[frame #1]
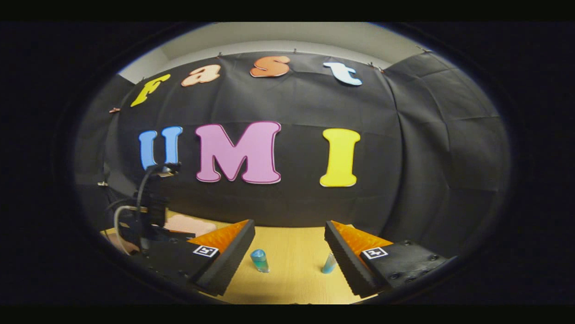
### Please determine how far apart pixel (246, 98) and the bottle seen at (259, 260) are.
The distance separating pixel (246, 98) and the bottle seen at (259, 260) is roughly 62.1 centimeters.

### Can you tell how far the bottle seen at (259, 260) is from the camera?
Looking through the camera, the bottle seen at (259, 260) is about 25.4 centimeters away.

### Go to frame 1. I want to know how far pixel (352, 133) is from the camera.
The camera sees pixel (352, 133) at a depth of 51.7 centimeters.

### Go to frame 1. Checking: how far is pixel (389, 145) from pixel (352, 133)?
Measured point to point, pixel (389, 145) and pixel (352, 133) are 23.5 centimeters apart.

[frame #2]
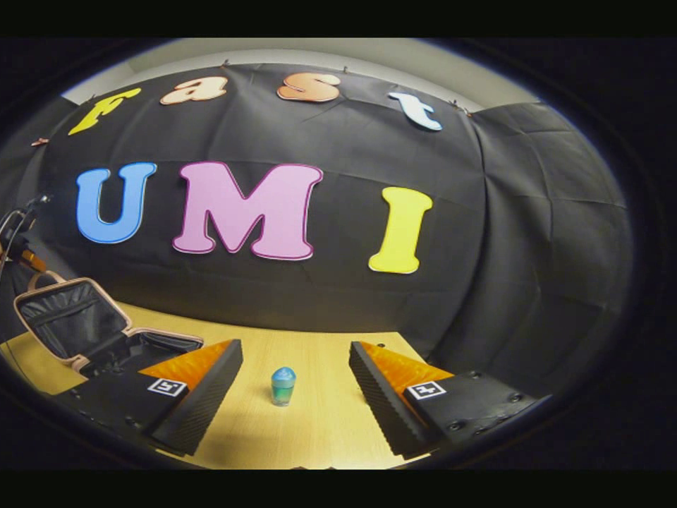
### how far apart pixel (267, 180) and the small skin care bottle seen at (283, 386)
The small skin care bottle seen at (283, 386) lies at a distance from pixel (267, 180) of about 48.1 centimeters.

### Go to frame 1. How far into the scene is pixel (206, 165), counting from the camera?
The z-distance from the camera to pixel (206, 165) is 51.5 centimeters.

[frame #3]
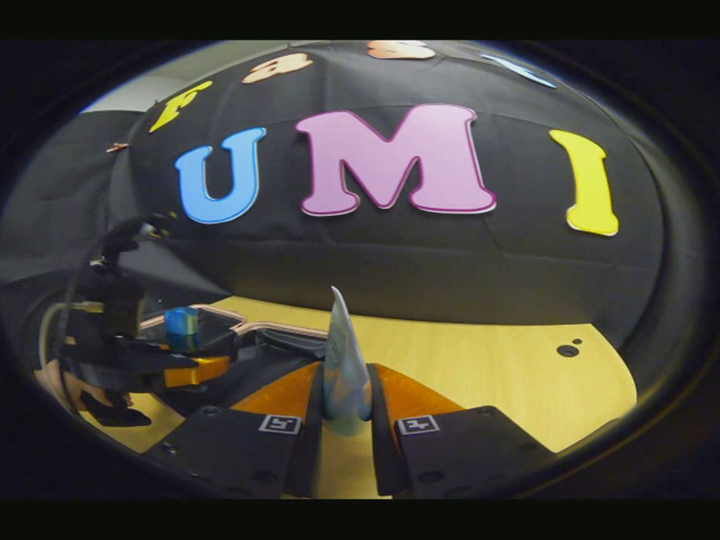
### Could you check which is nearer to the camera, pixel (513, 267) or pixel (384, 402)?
Checking pixel (513, 267) against pixel (384, 402), the one with less depth is pixel (384, 402).

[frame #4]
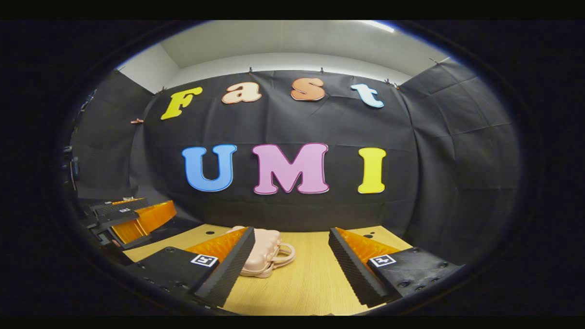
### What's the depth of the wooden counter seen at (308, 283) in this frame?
From where the picture was taken, the wooden counter seen at (308, 283) is about 28.4 centimeters away.

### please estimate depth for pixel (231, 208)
In camera coordinates, pixel (231, 208) has a depth of 71.2 centimeters.

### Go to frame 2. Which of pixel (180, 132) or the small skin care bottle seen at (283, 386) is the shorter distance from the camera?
Of pixel (180, 132) and the small skin care bottle seen at (283, 386), the shallower in depth is the small skin care bottle seen at (283, 386).

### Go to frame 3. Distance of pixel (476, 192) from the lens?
The image puts pixel (476, 192) at a depth of 34.5 centimeters.

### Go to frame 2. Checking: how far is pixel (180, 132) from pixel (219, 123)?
distance from pixel (180, 132) to pixel (219, 123) is roughly 12.1 centimeters

